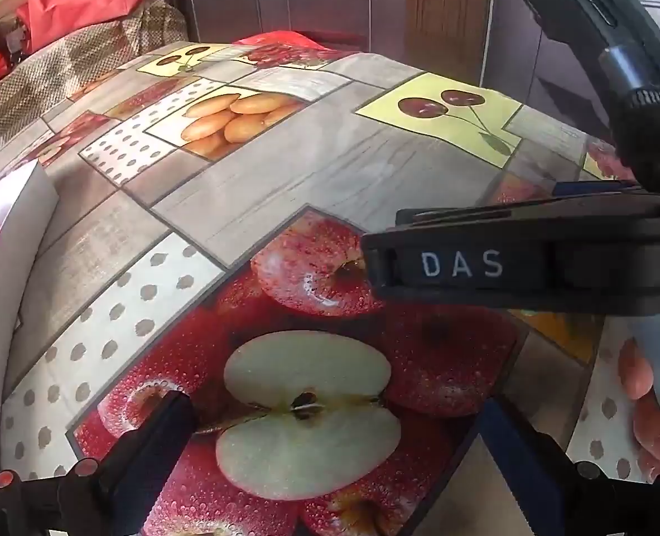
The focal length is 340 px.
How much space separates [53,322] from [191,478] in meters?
0.12

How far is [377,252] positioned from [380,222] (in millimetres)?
70

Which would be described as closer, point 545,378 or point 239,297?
point 545,378

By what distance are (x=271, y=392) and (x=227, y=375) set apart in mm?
19

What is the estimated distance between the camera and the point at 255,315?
135 millimetres

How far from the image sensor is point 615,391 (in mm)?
101

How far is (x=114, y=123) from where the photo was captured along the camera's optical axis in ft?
0.96

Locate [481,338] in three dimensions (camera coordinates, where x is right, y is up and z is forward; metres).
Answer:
(0.060, -0.027, 0.123)

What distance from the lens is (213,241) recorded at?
16.5 cm

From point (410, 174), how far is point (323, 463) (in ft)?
0.51

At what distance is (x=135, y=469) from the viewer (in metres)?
0.07

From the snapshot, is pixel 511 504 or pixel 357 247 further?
pixel 357 247

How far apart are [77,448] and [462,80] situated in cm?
52.2

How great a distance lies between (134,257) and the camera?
0.535 ft

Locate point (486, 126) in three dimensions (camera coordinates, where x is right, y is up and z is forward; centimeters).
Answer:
(11.7, 11.1, 22.7)

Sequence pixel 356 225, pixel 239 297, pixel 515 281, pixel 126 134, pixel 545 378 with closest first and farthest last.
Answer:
1. pixel 515 281
2. pixel 545 378
3. pixel 239 297
4. pixel 356 225
5. pixel 126 134

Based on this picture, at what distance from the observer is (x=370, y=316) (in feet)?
0.43

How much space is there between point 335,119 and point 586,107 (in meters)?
0.43

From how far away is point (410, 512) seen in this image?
0.09 m

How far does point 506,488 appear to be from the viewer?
3.38 inches

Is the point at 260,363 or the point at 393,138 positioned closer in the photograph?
the point at 260,363

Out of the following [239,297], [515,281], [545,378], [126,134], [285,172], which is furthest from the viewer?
[126,134]

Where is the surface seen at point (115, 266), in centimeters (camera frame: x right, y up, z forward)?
(-11.6, 0.4, 16.0)
